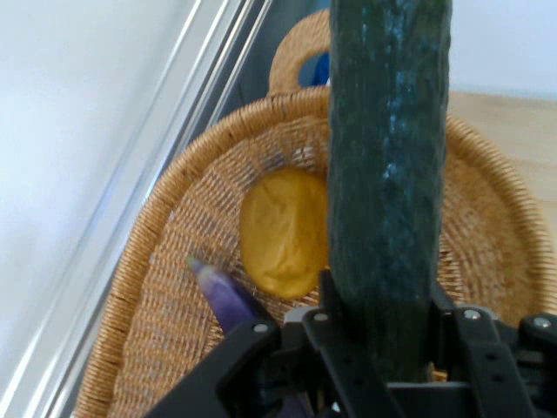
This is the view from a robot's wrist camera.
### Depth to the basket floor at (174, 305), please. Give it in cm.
38.6 cm

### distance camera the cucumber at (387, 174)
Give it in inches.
5.4 in

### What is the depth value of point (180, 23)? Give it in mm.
496 mm

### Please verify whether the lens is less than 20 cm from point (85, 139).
no

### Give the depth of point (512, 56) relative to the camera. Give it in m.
0.373 m

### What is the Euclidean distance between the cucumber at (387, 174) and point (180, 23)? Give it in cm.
41.3 cm

